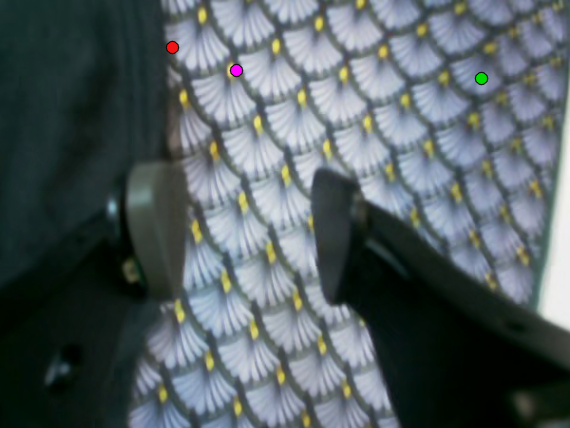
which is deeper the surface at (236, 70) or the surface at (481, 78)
Of the surface at (236, 70) and the surface at (481, 78), the one with the larger depth is the surface at (481, 78).

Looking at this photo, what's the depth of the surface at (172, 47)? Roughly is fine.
The distance from the camera to the surface at (172, 47) is 153 mm.

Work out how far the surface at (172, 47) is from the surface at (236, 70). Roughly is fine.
The 3D distance between the surface at (172, 47) and the surface at (236, 70) comes to 33 mm.

